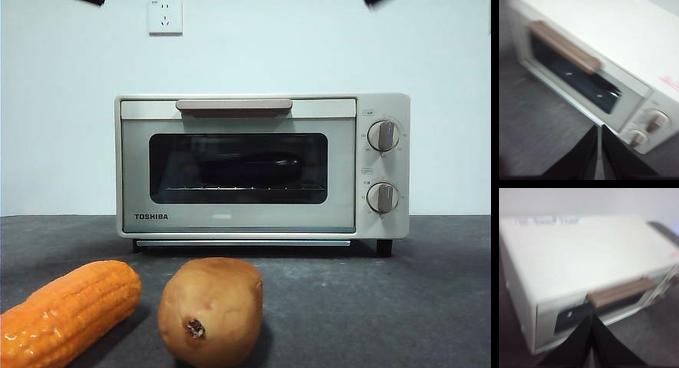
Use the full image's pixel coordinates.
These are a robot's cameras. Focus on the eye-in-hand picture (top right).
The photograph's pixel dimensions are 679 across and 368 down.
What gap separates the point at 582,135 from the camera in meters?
0.37

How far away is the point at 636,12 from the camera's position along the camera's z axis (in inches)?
12.22

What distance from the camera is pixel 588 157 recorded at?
0.261 ft

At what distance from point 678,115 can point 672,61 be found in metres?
0.08

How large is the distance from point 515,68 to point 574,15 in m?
0.25

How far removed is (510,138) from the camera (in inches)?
13.85

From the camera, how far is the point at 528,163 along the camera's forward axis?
1.080ft

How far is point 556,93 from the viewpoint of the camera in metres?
0.43

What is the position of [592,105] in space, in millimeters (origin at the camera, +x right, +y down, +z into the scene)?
(7, 32, 355)

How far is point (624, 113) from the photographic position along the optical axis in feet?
0.96

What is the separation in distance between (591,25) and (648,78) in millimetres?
122

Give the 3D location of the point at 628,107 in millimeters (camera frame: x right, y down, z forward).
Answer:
(65, 29, 273)

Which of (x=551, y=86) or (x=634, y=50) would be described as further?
(x=551, y=86)

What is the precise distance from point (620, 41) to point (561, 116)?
22.3 cm

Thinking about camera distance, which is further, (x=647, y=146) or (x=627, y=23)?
(x=647, y=146)

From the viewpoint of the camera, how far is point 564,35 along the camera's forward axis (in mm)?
257

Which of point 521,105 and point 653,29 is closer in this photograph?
point 653,29
